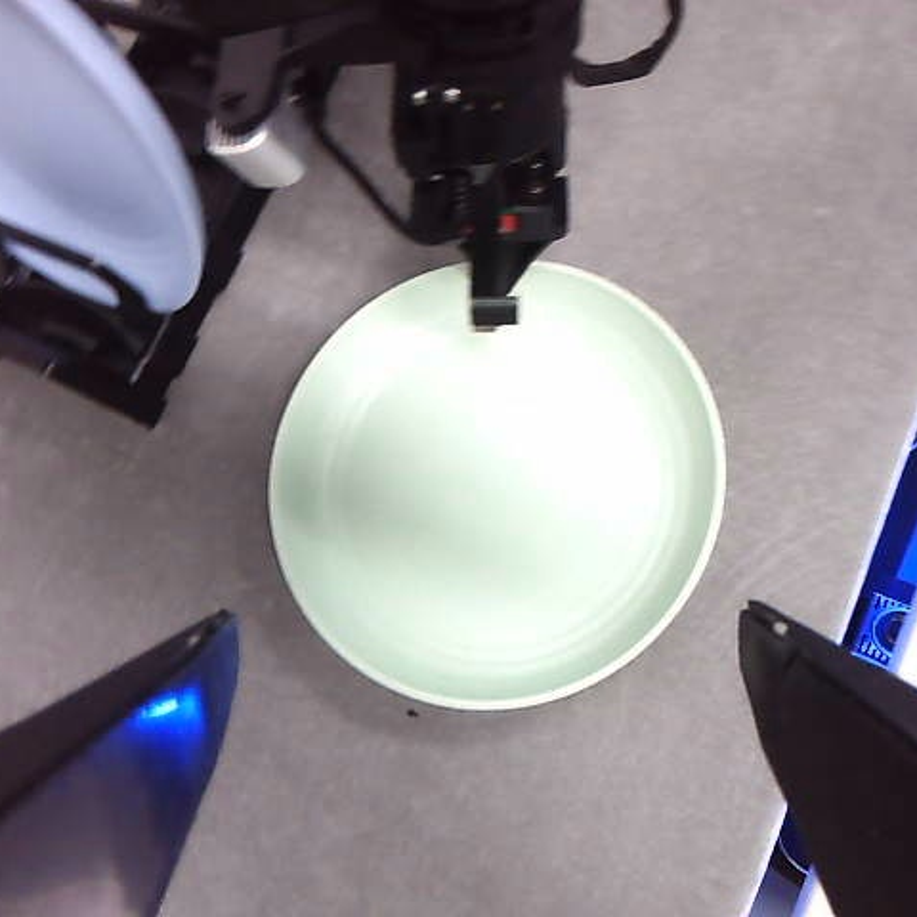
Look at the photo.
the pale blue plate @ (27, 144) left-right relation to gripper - left
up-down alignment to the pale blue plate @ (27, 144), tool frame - up 67mm
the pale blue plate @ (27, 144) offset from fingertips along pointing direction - 325mm
